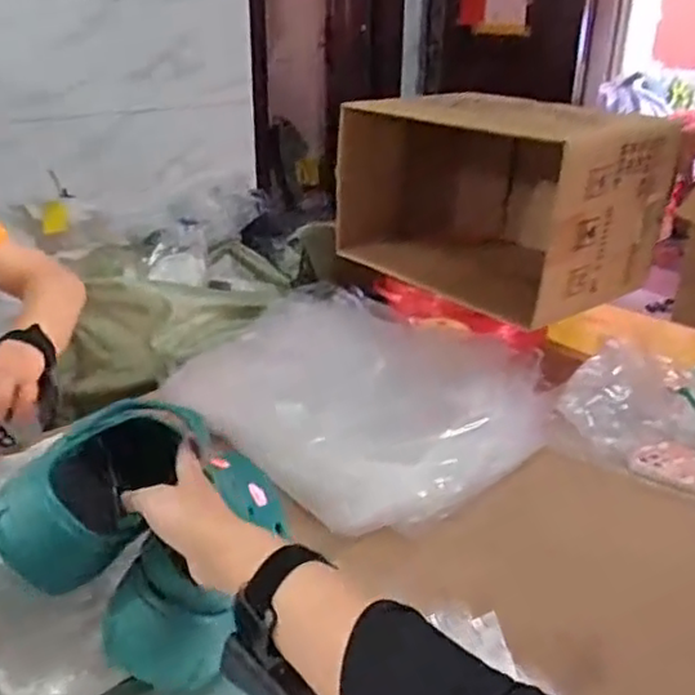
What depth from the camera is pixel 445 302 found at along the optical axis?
1.03 m

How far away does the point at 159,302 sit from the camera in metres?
1.02

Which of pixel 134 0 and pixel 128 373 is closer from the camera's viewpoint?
pixel 128 373

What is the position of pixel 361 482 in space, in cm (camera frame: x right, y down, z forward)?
(1.5, 14.4, 77.8)

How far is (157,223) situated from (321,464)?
172.6 cm

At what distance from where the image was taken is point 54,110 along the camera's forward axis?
2204 millimetres

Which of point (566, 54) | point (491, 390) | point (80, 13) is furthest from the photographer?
point (566, 54)

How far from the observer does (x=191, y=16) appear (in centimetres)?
222.3

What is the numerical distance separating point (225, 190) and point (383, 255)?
1378 millimetres

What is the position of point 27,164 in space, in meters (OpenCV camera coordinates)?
(-0.955, -0.546, 2.215)

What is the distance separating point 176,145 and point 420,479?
5.991 feet

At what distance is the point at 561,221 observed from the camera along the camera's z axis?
827 mm

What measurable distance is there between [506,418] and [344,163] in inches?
18.86

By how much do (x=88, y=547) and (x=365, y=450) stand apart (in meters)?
0.54

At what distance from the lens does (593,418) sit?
2.967 ft

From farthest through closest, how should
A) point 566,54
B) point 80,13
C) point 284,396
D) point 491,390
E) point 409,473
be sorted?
point 566,54 → point 80,13 → point 284,396 → point 491,390 → point 409,473

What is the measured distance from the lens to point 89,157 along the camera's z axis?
226.4 centimetres

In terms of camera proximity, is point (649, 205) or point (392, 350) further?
point (392, 350)

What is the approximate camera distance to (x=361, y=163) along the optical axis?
41.99 inches

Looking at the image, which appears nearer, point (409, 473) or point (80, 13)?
point (409, 473)

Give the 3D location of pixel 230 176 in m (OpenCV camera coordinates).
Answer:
(-0.372, -0.544, 2.344)

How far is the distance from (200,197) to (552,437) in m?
1.70

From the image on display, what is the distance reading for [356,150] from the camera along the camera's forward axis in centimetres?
106.3
